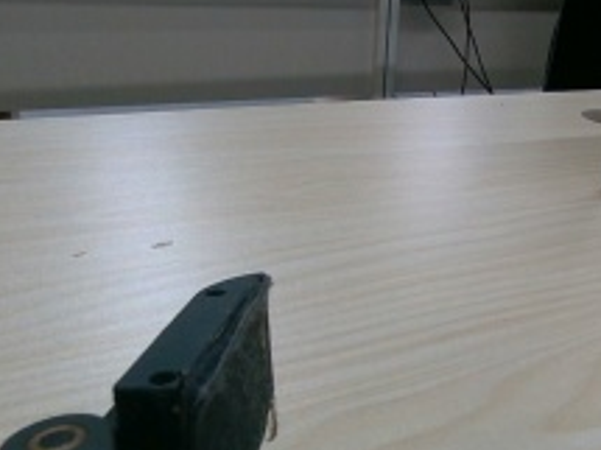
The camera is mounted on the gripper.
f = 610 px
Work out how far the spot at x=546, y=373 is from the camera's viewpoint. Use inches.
8 in.
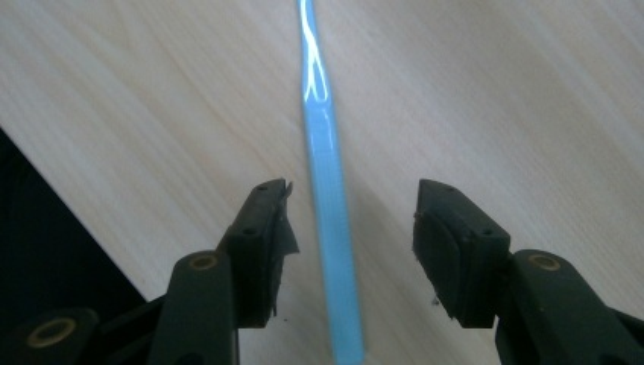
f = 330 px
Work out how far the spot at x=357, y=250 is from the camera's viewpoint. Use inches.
6 in.
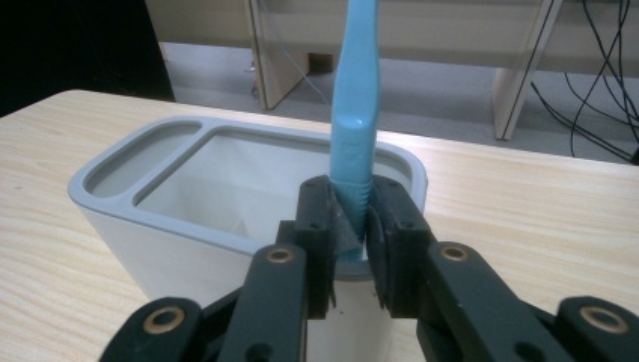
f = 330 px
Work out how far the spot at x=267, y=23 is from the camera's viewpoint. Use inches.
58 in.
